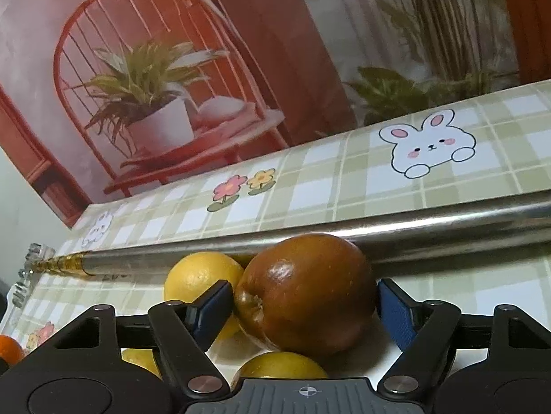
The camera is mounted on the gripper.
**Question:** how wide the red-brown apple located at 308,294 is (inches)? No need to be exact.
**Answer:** Something like 2 in.

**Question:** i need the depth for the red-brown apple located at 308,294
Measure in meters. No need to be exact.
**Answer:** Looks like 0.12 m.

